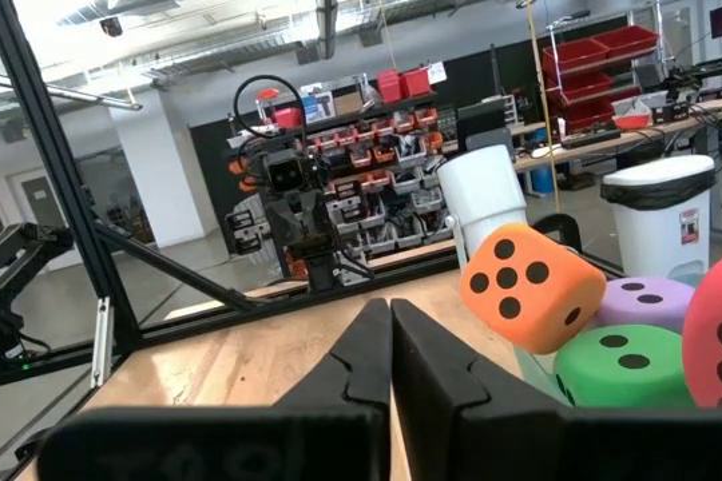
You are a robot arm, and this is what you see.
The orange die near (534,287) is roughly 98 mm across.
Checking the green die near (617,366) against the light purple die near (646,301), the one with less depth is the green die.
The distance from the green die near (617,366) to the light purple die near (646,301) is 94 mm.
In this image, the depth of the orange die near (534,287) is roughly 305 mm.
